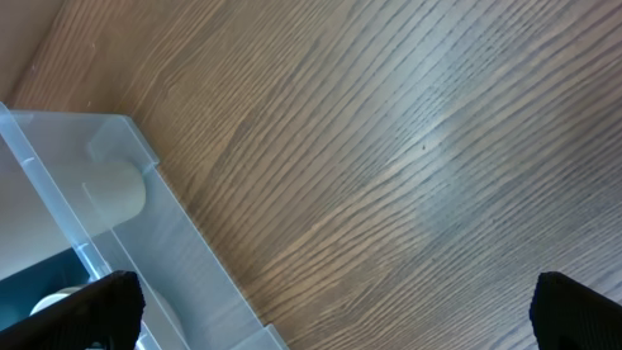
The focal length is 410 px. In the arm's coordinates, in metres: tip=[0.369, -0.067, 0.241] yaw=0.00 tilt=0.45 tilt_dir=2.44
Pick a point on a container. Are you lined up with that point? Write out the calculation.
Container: pixel (205, 337)
Spot straight below the gripper: (442, 147)
Error right in the picture ~ -0.237 m
Error up in the picture ~ -0.220 m
Picture right, in the arm's axes = (cos(yaw), sin(yaw)) = (cos(0.00), sin(0.00)) = (1.000, 0.000)
Picture up, in the arm's axes = (-sin(yaw), cos(yaw)) = (0.000, 1.000)
Move = error right * picture right + error up * picture up = -0.237 * (1.000, 0.000) + (-0.220) * (0.000, 1.000) = (-0.237, -0.220) m
Goal = tip + move = (0.369, -0.067) + (-0.237, -0.220) = (0.132, -0.287) m
Distance to move = sqrt((-0.237)**2 + (-0.220)**2) = 0.323 m
Lined up (within 0.02 m)? 0.323 >= 0.02, so no
